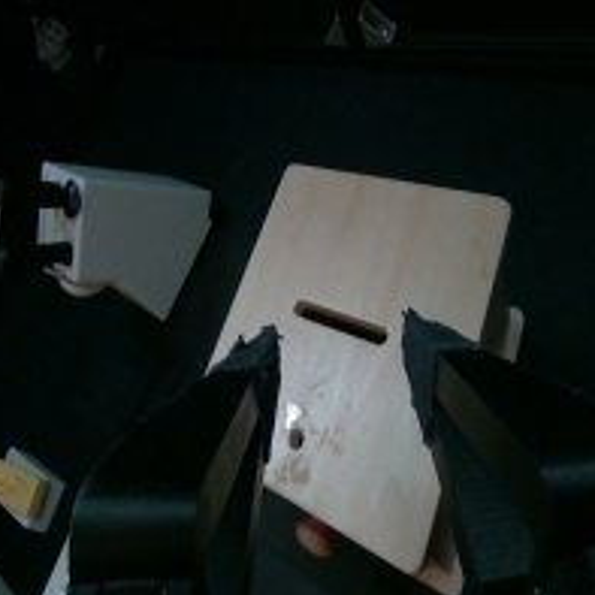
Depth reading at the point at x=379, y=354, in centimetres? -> Depth: 23.7 centimeters.
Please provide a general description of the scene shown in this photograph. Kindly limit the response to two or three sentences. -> Two dark gripper fingers extend from the bottom of the view towards a pale wooden object with rounded corners, a slot and a small hole. A whitish, angular object with dark protruding parts lies to the left, and a small yellow item is visible near the lower left edge. The surroundings are dark and dimly lit.
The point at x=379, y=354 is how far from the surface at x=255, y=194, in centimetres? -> Roughly 25.5 centimeters in a straight line.
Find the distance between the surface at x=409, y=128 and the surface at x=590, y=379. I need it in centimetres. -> approx 20.9 centimeters
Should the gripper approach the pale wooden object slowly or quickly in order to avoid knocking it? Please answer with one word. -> Slowly
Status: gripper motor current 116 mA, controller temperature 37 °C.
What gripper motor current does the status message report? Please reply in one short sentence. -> The reported gripper motor current is 116 mA.
